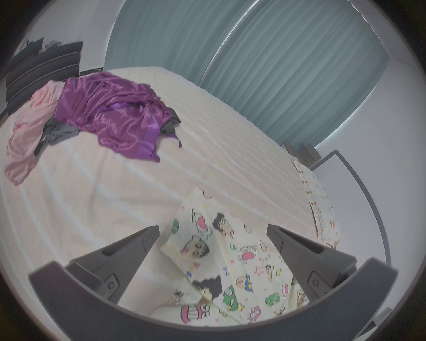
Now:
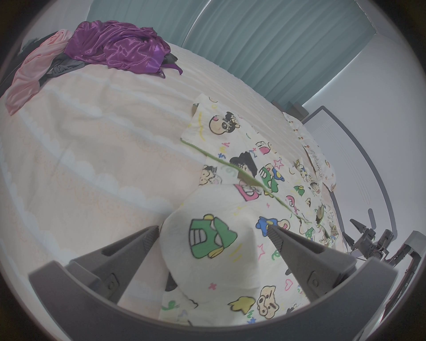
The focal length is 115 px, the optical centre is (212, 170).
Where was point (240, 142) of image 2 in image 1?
[223, 257]
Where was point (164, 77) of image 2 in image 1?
[158, 161]
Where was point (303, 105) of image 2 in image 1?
[315, 147]
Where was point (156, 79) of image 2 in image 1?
[148, 167]
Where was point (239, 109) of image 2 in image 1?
[239, 189]
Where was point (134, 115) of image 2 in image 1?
hidden
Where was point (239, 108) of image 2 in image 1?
[240, 187]
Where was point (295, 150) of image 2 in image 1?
[297, 218]
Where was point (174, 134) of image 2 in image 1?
[156, 264]
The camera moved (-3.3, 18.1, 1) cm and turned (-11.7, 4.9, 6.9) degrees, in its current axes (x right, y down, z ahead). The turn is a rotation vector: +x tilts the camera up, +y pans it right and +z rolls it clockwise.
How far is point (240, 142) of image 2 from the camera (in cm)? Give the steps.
In image 1: (223, 257)
Lens distortion: too large to triangulate
Depth by eye ≈ 21.8 cm
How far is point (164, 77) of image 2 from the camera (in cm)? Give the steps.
In image 1: (158, 161)
Lens distortion: too large to triangulate
Depth by eye ≈ 22.9 cm
